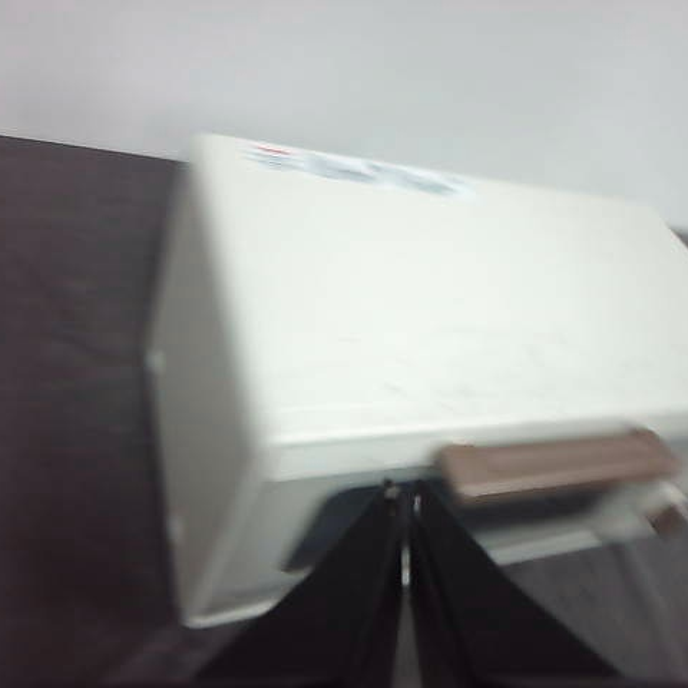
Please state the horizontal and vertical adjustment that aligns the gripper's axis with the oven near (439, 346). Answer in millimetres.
The in-plane displacement from the gripper axis to the oven near (439, 346) amounts to 15 millimetres to the right and 38 millimetres down.

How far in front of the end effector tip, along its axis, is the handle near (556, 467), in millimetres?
The handle near (556, 467): 154 millimetres.

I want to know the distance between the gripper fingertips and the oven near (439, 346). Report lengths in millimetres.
188 millimetres, roughly.

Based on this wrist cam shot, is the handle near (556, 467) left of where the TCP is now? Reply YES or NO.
NO

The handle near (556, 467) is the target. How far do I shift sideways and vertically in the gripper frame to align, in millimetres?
Go 68 millimetres to the right and 86 millimetres down.

